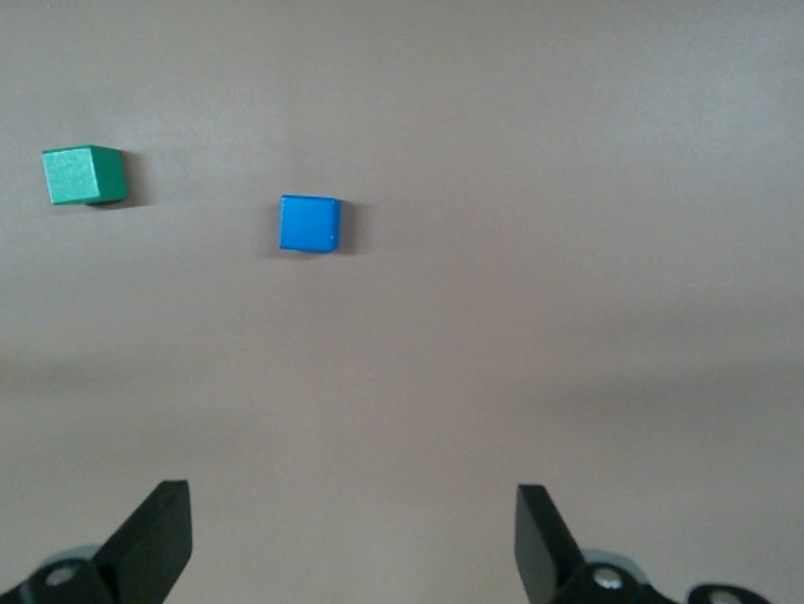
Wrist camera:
Prompt: What is the blue block @ (x=311, y=218)'s position relative to the fingertips, in the tool frame?
Response: 6.3 centimeters to the left, 9.0 centimeters up and 35.3 centimeters forward in the gripper frame.

